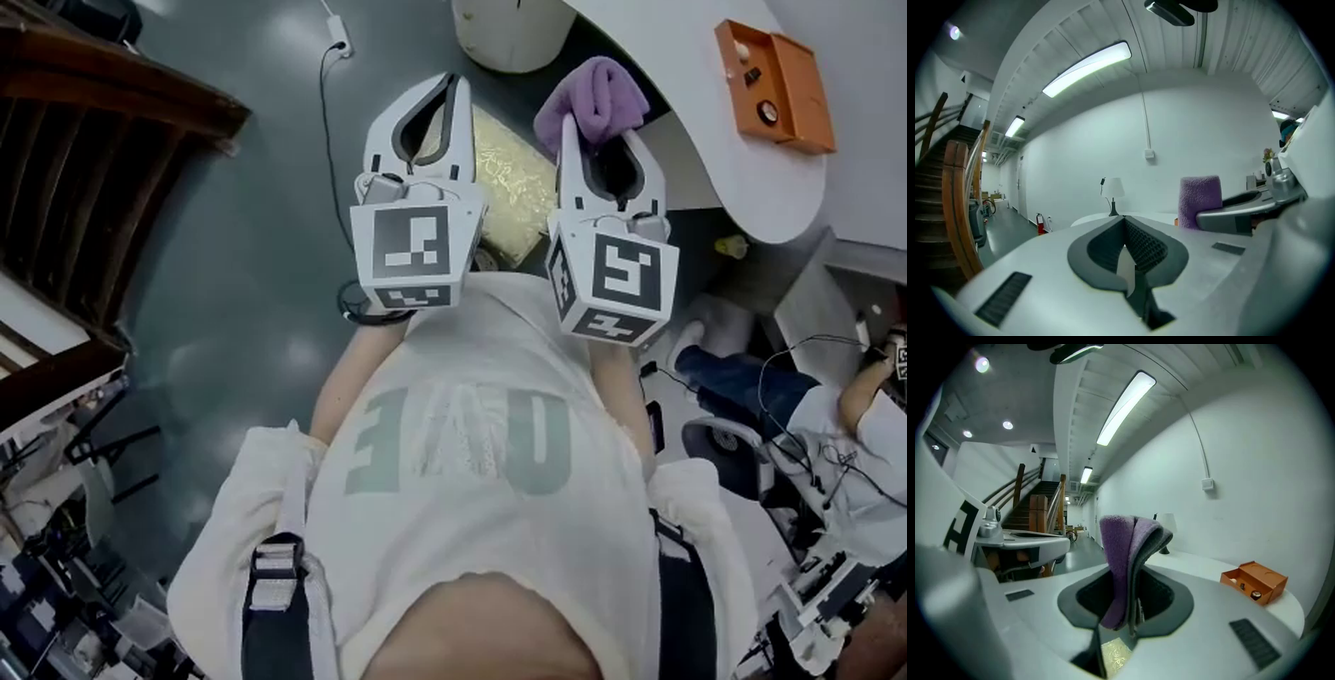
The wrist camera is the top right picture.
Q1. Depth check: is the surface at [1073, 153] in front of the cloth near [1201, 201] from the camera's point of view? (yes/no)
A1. no

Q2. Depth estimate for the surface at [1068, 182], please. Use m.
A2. The depth is 1.347 m.

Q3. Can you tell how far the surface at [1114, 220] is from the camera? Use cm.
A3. 9.7 cm, roughly.

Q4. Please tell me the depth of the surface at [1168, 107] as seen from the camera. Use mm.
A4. Maybe 997 mm.

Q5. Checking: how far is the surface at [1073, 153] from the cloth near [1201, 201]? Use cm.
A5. Looks like 157.0 cm.

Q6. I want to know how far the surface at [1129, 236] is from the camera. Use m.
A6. Maybe 0.094 m.

